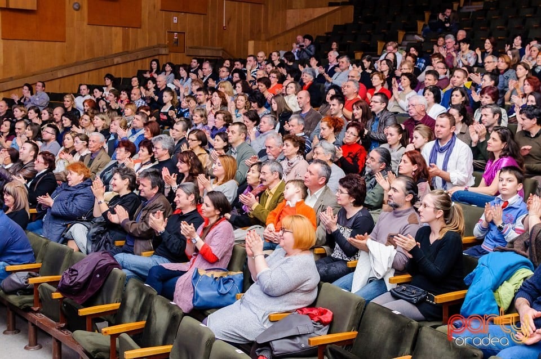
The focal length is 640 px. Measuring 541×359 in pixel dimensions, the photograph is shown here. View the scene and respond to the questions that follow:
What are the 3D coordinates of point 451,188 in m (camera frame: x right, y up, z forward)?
(1.20, -0.06, 4.23)

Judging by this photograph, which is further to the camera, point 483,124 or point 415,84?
point 415,84

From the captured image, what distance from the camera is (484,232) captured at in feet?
11.2

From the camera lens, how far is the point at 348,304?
279cm

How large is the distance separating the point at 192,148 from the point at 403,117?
1.98 metres

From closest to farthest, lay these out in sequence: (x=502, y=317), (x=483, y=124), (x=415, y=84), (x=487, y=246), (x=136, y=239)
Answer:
(x=502, y=317)
(x=487, y=246)
(x=136, y=239)
(x=483, y=124)
(x=415, y=84)

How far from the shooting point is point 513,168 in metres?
3.45

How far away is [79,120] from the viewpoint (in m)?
7.62

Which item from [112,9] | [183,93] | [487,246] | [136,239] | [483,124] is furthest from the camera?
[112,9]

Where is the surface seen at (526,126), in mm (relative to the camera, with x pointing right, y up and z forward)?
(1795, 374, 4461)

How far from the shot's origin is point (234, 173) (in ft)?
14.7

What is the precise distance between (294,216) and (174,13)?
9738 millimetres

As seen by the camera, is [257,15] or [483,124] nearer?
[483,124]

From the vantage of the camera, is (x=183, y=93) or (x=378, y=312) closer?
(x=378, y=312)

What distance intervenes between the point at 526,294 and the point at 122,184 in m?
2.64

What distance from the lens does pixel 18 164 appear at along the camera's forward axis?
18.4 feet

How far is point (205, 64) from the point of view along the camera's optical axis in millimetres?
9648

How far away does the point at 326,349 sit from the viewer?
8.83 feet

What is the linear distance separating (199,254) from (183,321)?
77 centimetres

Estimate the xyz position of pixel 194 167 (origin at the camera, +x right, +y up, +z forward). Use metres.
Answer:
(-0.54, 0.08, 4.56)

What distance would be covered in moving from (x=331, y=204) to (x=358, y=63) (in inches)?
198

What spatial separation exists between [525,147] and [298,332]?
8.38ft

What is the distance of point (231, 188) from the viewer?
4395 millimetres
